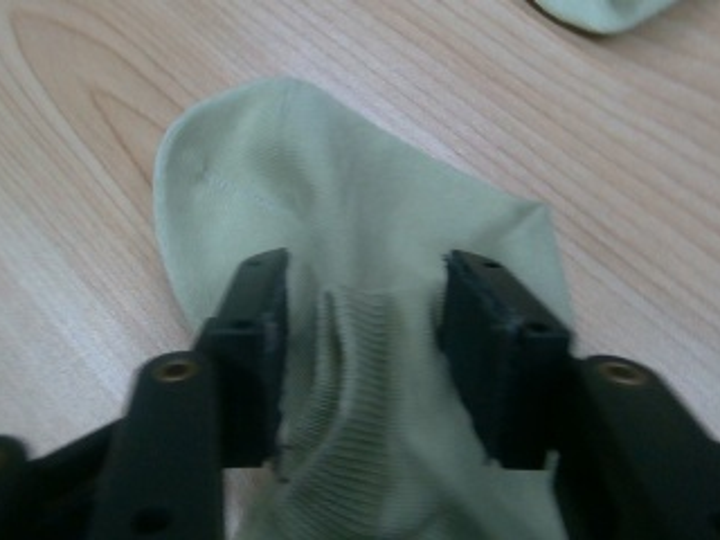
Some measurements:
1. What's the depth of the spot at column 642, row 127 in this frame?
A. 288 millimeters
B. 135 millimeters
B
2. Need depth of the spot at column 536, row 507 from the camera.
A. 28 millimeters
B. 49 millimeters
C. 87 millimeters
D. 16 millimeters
C
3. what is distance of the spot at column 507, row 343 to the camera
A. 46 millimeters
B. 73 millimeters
B
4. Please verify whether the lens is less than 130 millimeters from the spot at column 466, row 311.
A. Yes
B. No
A
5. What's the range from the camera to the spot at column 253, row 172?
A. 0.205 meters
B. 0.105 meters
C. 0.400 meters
B
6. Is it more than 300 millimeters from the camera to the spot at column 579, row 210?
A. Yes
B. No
B
